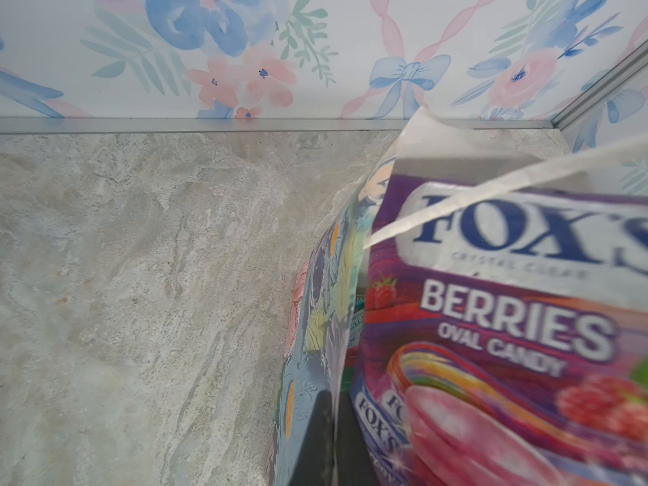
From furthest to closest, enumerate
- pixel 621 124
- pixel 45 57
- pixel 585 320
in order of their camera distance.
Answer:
pixel 621 124 → pixel 45 57 → pixel 585 320

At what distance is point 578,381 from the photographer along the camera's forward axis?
0.062 metres

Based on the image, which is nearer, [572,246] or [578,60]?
[572,246]

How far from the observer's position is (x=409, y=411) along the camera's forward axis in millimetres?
80

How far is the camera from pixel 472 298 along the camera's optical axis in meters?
0.077

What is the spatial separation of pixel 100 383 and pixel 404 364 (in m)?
0.322

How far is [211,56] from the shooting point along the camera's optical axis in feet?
1.168

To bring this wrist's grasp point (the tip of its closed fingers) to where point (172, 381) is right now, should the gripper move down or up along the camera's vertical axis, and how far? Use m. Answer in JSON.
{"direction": "down", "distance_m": 0.082}

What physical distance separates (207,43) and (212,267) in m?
0.254

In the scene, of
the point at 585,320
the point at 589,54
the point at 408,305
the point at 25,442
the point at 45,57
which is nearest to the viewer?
the point at 585,320

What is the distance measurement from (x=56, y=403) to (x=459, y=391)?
0.356m

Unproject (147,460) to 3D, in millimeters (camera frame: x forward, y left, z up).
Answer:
(260, 166, -192)

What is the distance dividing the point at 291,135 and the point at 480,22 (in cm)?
32.5

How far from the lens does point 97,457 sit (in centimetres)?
25.4

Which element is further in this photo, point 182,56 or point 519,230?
point 182,56

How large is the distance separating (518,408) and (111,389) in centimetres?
34.4

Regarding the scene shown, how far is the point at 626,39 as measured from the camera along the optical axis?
19.81 inches

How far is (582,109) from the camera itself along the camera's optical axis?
0.626 meters

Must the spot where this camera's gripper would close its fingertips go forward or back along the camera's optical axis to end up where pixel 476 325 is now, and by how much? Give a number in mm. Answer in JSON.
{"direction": "back", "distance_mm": 17}

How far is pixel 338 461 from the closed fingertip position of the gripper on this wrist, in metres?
0.029

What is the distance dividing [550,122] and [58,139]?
0.973 metres

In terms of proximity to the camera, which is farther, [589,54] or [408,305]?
[589,54]

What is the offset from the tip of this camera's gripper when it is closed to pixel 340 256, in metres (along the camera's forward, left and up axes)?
(0.022, -0.003, 0.047)

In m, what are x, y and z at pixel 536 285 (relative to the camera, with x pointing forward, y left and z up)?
(0.069, -0.057, -0.011)

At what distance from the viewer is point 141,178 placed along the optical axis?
14.06 inches

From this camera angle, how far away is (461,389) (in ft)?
0.244

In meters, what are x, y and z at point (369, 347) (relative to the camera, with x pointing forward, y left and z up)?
(0.091, -0.016, -0.033)
